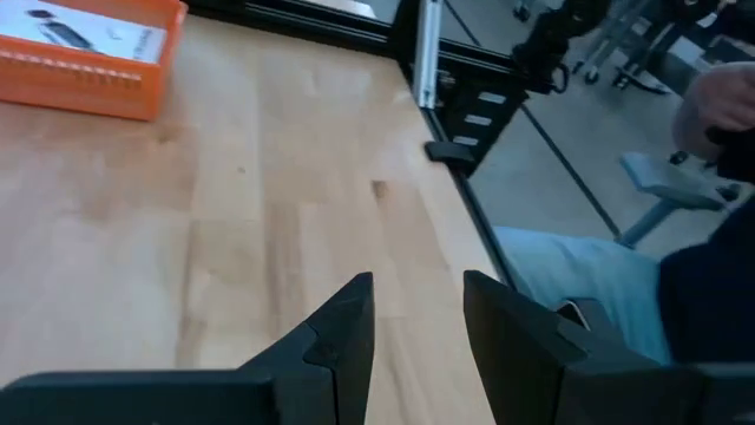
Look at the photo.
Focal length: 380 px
- Looking at the gripper, is the orange tray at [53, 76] off to its left or its right? Tell me briefly.
- Left, no doubt.
- Find how much the orange tray is above or below the end effector axis, per the wrist camera. Tell me briefly.
- Offset is 57 millimeters up.
- remaining fingertip advance to the orange tray? Tell me briefly.
- 176 millimeters ahead.
